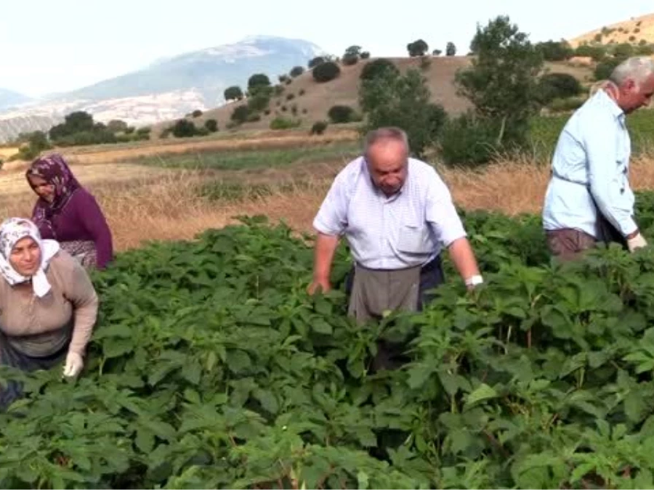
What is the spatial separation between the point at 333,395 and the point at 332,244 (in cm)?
114

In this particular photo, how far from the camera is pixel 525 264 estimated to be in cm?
601

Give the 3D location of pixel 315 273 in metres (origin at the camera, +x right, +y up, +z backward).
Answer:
(-0.06, -0.13, -4.61)

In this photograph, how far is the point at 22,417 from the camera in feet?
11.4

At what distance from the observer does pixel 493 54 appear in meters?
27.2

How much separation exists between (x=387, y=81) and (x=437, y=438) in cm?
2868

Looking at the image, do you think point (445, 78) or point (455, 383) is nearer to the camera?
point (455, 383)

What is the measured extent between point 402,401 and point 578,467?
110cm

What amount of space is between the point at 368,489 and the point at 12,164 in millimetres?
54677

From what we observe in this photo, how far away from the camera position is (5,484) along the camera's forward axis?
2.80 meters

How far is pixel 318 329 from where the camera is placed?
4.10m

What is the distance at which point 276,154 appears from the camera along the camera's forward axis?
45.4 m

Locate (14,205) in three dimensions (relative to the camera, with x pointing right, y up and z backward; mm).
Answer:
(-5270, 663, -16524)

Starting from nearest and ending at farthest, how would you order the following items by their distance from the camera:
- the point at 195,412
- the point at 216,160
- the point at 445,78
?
the point at 195,412
the point at 216,160
the point at 445,78

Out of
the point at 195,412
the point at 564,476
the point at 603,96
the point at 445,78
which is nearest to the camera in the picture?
the point at 564,476

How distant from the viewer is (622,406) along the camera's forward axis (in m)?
3.19

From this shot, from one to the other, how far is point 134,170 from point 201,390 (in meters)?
30.6

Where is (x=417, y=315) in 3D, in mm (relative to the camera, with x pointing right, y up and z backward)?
(347, -271, -3810)

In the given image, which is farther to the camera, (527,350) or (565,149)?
(565,149)

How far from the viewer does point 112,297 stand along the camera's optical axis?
4766 mm

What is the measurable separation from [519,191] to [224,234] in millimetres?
6985

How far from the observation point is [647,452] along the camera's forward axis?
244 centimetres

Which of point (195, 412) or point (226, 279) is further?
point (226, 279)
